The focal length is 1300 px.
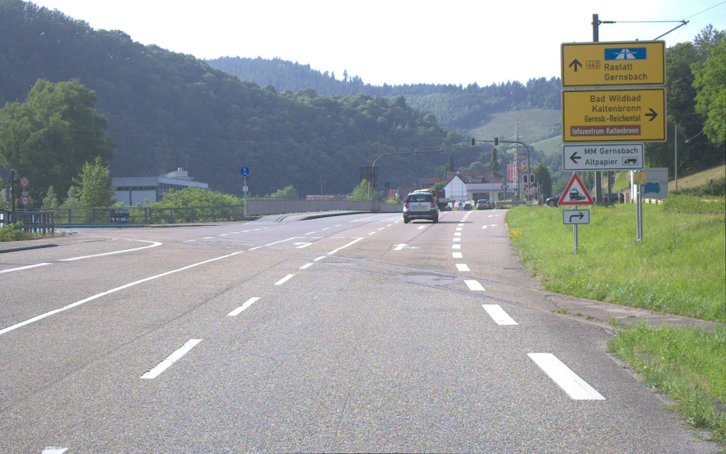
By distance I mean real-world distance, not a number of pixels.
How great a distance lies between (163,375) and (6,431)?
2.52m

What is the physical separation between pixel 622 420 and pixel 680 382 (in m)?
1.50

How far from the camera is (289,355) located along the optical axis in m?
11.7

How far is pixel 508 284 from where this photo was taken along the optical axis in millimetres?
20888

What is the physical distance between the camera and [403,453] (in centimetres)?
745

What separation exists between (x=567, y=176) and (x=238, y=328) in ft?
53.3

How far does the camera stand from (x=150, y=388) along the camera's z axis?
9.62 metres

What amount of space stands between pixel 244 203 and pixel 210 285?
2217 inches

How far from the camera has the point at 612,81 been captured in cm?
2876

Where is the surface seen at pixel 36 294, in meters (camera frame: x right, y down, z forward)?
(-4.45, 0.98, 17.77)

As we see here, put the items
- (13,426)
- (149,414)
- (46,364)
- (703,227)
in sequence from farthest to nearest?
1. (703,227)
2. (46,364)
3. (149,414)
4. (13,426)

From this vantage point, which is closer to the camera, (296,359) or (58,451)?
(58,451)

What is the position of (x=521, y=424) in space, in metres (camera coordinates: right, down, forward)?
(1.05, 1.31, 8.47)

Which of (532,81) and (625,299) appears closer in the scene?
(625,299)

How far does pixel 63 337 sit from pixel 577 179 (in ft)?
59.1

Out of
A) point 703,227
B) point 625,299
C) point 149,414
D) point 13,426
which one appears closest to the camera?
point 13,426

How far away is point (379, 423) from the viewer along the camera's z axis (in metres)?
8.34

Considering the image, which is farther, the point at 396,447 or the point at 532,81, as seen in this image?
the point at 532,81

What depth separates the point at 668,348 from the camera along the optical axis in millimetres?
11510

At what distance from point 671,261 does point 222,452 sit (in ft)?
52.4

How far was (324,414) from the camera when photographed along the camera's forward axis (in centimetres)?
858

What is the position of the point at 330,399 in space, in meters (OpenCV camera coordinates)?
(-0.21, 1.25, 9.21)

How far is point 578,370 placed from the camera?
1090 cm
